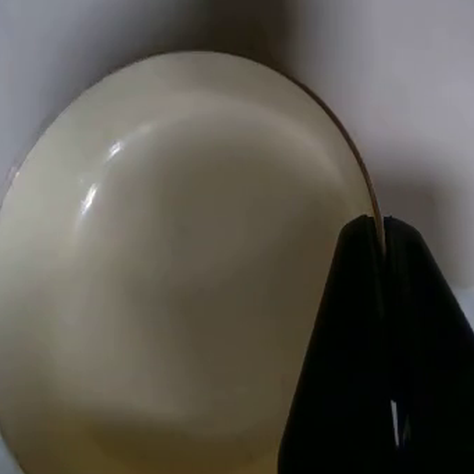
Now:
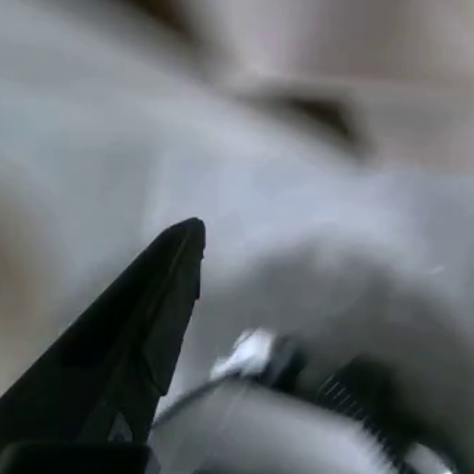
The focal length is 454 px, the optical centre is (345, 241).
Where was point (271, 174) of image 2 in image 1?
hidden
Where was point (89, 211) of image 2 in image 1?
out of view
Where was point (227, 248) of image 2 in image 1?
hidden
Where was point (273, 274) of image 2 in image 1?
hidden
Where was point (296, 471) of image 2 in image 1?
out of view
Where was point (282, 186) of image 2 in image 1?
hidden
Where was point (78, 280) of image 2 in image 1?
out of view
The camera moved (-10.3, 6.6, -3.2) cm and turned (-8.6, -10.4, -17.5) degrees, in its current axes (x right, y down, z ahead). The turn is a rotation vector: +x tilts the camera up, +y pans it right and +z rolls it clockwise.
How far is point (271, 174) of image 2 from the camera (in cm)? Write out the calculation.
Same point in image 1: hidden, so can't triangulate
Depth by eye ≈ 73.2 cm
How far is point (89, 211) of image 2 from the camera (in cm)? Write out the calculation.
Same point in image 1: out of view, so can't triangulate
Depth by eye ≈ 69.9 cm
